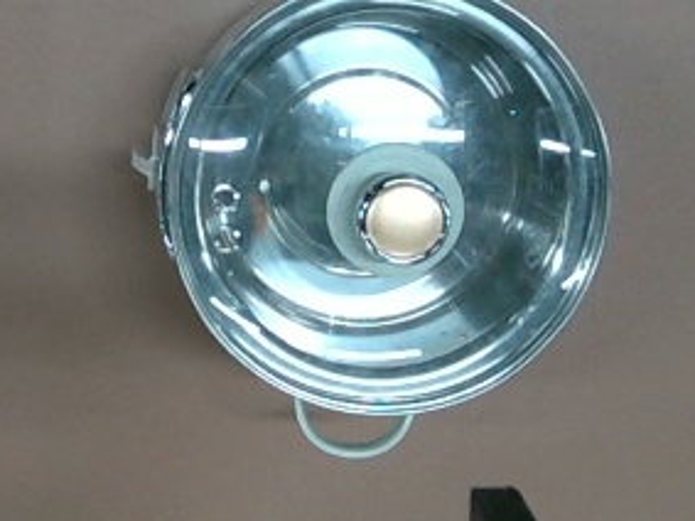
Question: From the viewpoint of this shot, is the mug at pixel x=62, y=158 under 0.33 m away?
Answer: not in this picture

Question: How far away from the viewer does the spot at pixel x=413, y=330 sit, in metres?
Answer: 0.589

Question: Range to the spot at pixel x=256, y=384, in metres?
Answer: 0.672

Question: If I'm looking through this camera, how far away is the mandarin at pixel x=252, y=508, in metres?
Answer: can't see any mandarin

